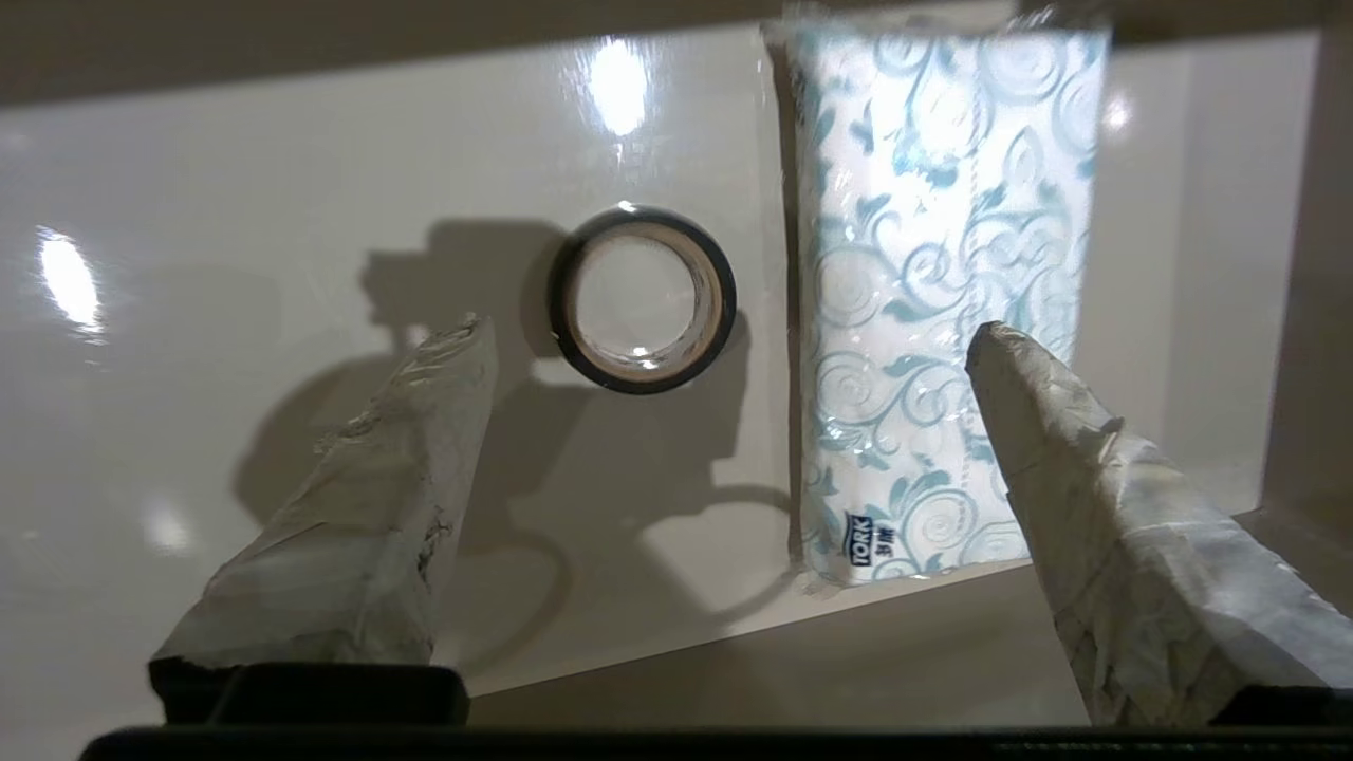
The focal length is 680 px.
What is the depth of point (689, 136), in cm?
24.0
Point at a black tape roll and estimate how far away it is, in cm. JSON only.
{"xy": [650, 373], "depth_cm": 25.8}
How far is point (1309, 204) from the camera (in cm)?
28.3
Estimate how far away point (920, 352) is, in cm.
23.3
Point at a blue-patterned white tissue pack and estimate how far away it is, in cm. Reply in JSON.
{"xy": [946, 117], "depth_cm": 21.8}
